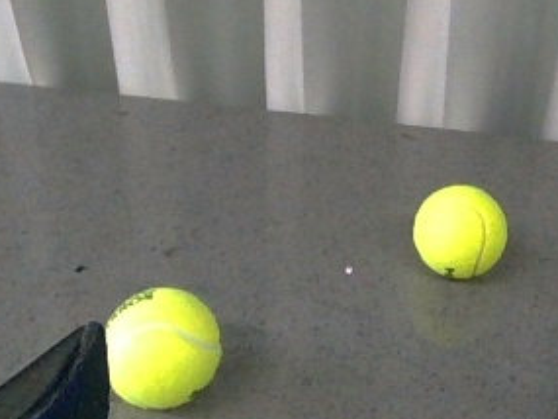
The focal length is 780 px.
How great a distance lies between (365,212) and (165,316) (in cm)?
24.7

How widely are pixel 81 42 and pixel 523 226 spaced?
0.488 m

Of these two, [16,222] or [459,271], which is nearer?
[459,271]

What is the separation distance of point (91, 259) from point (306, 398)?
0.670 ft

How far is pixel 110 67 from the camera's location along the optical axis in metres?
0.827

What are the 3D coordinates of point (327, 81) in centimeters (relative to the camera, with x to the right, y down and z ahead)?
(4.9, -12.6, 76.5)

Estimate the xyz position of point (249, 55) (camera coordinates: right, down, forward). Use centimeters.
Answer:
(-2.8, -15.2, 77.7)

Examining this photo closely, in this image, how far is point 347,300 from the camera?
539 millimetres

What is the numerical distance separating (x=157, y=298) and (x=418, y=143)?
1.222 ft

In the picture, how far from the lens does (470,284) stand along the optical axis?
55.4cm

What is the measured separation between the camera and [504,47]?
71.0 cm

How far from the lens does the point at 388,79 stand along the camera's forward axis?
753 mm

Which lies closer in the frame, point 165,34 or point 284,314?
point 284,314

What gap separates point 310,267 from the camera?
57.1cm

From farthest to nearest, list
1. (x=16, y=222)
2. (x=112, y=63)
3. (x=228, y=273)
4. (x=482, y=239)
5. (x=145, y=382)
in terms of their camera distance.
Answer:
(x=112, y=63), (x=16, y=222), (x=228, y=273), (x=482, y=239), (x=145, y=382)

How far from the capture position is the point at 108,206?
640 mm

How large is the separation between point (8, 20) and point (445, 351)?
1.799ft

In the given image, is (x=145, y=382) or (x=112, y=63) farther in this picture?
(x=112, y=63)

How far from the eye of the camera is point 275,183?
673 mm

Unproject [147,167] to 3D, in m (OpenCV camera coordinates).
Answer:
(-0.113, -0.037, 0.693)

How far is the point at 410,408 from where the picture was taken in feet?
1.492

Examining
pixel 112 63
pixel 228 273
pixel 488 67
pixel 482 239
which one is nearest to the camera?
pixel 482 239

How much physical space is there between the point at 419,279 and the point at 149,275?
0.192 meters
